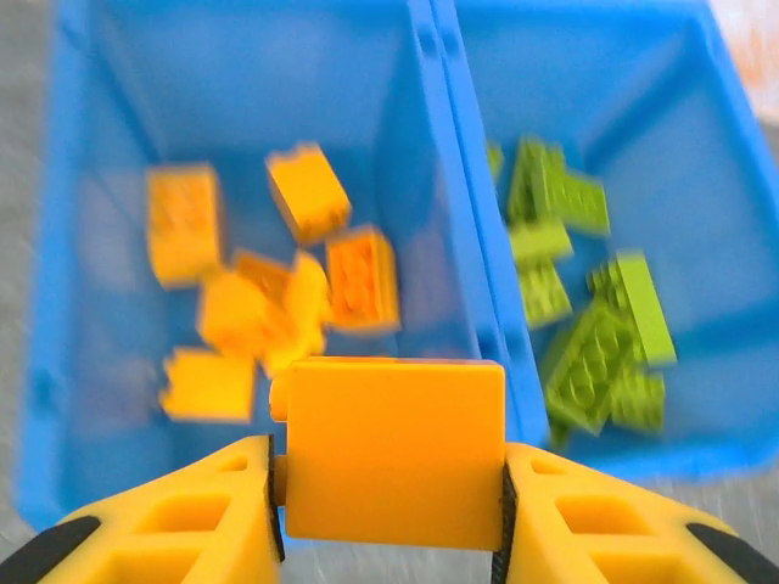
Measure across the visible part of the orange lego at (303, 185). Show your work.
Actual size ≈ 5.0 cm
Edges: (287, 154), (329, 233)
Size in pixels = √((329 - 287)² + (233 - 154)²) = 89 px
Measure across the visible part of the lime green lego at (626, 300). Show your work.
Actual size ≈ 6.2 cm
Edges: (613, 261), (647, 363)
Size in pixels = √((647 - 613)² + (363 - 261)²) = 108 px
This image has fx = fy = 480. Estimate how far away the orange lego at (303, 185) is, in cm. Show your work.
Distance = focal length · actual size / size in pixels = 480 · 5.0 / 89 = 27.0 cm
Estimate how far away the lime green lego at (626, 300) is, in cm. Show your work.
Distance = focal length · actual size / size in pixels = 480 · 6.2 / 108 = 27.6 cm
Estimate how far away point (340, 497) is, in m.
0.082
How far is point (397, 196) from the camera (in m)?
0.257
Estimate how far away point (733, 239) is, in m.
0.231
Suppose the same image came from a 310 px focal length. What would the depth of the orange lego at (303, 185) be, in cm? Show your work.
Distance = focal length · actual size / size in pixels = 310 · 5.0 / 89 = 17.4 cm
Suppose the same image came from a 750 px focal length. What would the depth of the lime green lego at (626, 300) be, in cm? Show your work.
Distance = focal length · actual size / size in pixels = 750 · 6.2 / 108 = 43.1 cm
